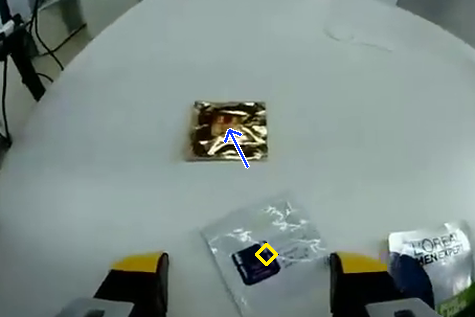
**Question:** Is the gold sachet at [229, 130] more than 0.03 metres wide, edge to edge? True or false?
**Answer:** true

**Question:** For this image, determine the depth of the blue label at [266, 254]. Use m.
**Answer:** 0.123

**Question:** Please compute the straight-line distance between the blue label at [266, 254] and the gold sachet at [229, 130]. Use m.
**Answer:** 0.100

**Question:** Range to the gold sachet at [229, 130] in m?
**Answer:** 0.178

